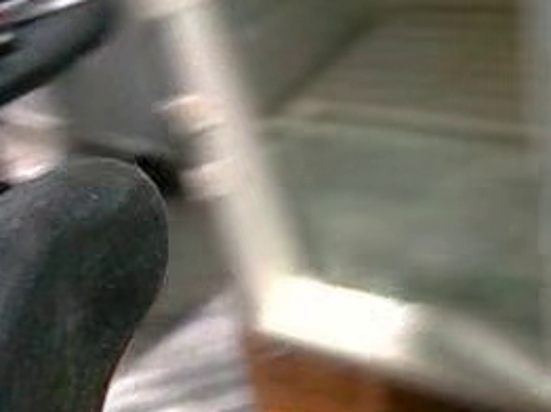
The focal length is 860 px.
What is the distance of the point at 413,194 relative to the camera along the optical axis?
33.63 inches

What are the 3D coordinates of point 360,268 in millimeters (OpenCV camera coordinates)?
(95, 67, 949)

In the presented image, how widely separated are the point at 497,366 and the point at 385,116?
0.272 m

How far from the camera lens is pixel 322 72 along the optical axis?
915 mm

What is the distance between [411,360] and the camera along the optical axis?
2.869 ft

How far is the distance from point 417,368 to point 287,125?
0.284 meters

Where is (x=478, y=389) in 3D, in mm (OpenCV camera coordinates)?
(201, 181, 841)

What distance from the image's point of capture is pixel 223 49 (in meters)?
0.843

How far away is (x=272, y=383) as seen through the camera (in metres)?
1.031

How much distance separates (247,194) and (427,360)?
254 millimetres

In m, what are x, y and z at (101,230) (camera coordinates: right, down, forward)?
(-0.017, 0.002, 0.087)

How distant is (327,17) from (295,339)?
358mm

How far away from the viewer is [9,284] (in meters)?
0.070

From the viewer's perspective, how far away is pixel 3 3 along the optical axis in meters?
1.277

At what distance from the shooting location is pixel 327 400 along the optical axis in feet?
3.249

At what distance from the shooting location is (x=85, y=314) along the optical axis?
0.083 m
